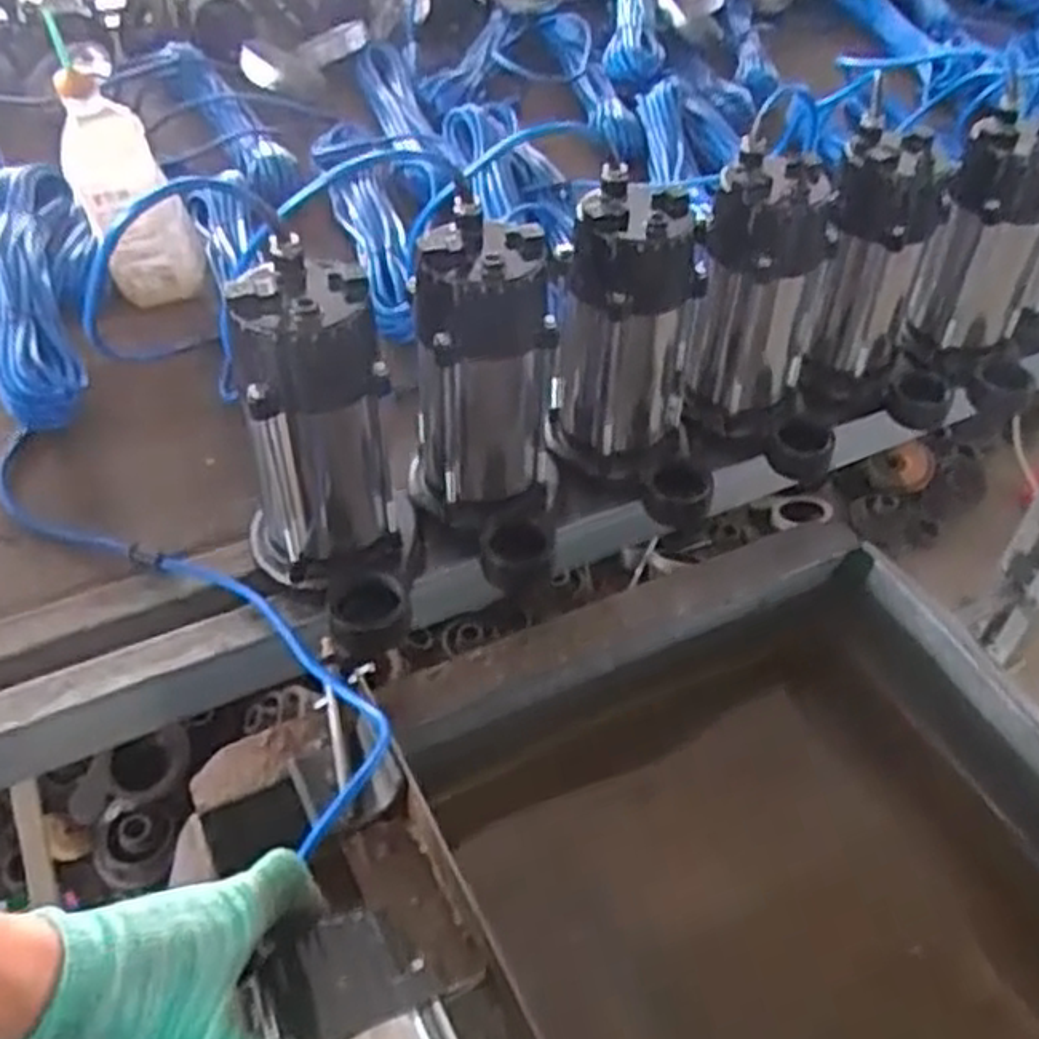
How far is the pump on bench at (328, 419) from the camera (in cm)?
68.1
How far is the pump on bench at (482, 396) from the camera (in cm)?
73.1
